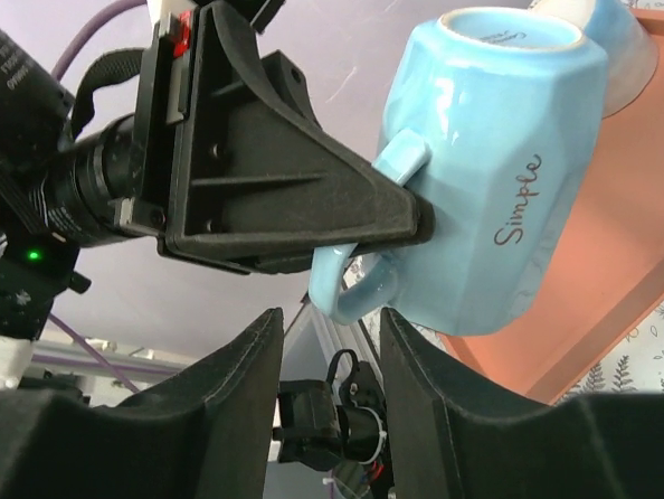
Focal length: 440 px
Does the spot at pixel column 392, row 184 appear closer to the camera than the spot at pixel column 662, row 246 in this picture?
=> Yes.
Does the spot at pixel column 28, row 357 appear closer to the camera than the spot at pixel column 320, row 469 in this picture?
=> Yes.
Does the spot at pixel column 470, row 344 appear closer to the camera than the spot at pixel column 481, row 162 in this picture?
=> No.
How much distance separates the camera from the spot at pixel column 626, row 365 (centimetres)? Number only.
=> 33.2
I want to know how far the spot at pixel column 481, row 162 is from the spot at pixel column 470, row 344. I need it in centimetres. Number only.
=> 34.6
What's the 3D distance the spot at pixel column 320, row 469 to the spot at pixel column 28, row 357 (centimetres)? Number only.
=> 32.0
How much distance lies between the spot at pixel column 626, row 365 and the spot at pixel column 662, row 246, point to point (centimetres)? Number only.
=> 9.4
